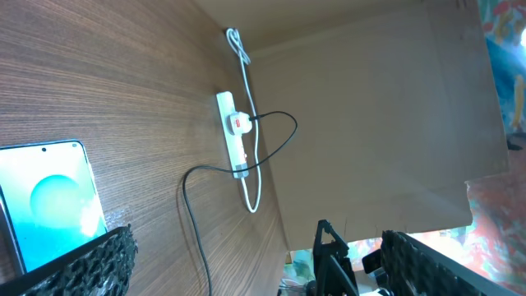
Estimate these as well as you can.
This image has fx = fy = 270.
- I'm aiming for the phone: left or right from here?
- It's left for the phone.
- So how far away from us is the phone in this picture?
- Estimated at 20.3cm.
